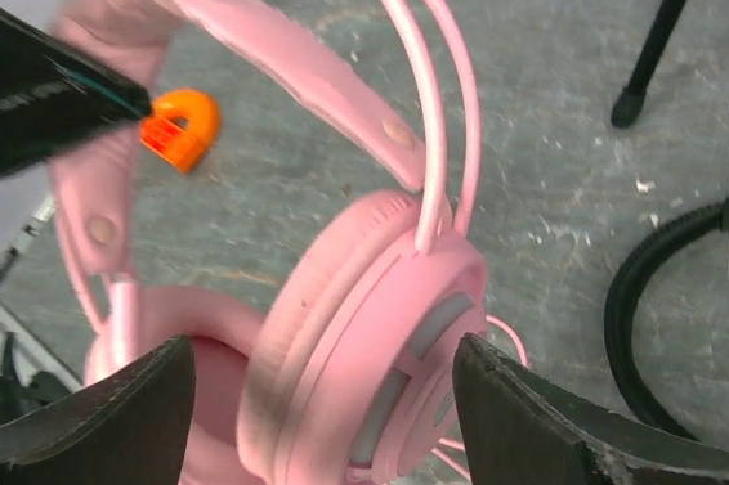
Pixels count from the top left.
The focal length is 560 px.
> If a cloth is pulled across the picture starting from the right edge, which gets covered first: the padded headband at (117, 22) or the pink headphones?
the pink headphones
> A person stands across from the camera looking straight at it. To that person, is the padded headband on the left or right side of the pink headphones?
right
